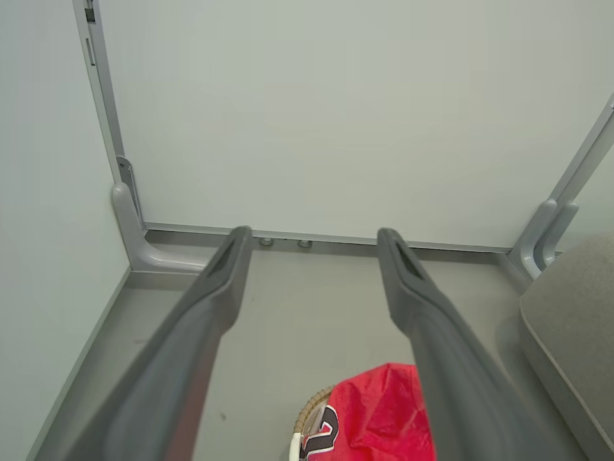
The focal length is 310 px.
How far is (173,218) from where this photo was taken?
2.283 ft

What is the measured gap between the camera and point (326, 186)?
2.213 feet

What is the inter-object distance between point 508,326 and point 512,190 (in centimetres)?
31.5

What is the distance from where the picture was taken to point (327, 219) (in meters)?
0.73

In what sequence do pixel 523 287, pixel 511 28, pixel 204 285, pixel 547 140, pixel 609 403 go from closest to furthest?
pixel 204 285 → pixel 609 403 → pixel 511 28 → pixel 547 140 → pixel 523 287

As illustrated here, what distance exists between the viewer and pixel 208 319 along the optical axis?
74mm

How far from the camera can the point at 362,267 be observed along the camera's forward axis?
0.80 m

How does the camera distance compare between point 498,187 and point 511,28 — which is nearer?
point 511,28

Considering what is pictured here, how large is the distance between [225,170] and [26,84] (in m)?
0.36

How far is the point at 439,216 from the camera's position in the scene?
74.6cm

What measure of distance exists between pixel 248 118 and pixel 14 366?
0.48 m

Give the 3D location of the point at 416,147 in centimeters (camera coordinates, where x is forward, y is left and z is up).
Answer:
(63.3, -22.6, 17.1)

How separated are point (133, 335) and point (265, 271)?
298 mm

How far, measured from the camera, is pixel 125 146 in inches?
23.03

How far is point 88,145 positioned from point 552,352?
0.79 meters

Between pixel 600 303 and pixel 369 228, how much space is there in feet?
1.42

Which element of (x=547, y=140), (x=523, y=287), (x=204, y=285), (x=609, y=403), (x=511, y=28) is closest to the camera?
(x=204, y=285)

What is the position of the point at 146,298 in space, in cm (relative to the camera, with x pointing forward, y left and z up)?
(64.3, 33.1, -14.1)

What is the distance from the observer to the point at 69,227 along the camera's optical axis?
0.40 m

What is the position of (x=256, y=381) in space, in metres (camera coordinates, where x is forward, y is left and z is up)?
(0.542, 0.087, -0.261)

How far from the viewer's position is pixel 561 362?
1.640ft

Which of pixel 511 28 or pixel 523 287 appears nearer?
pixel 511 28

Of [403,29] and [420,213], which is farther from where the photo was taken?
[420,213]
